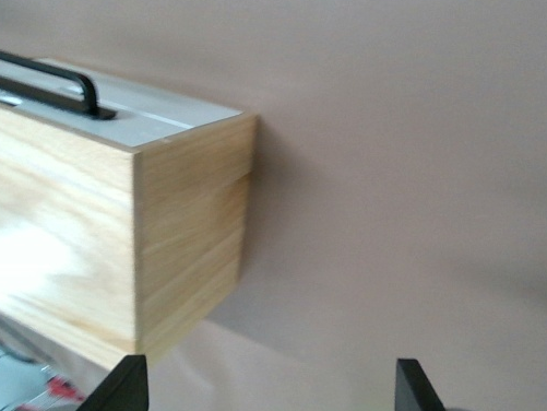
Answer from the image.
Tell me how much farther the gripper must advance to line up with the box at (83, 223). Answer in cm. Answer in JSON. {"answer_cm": 22.0}
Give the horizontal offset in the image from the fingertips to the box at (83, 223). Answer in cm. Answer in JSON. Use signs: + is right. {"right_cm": -18.4}
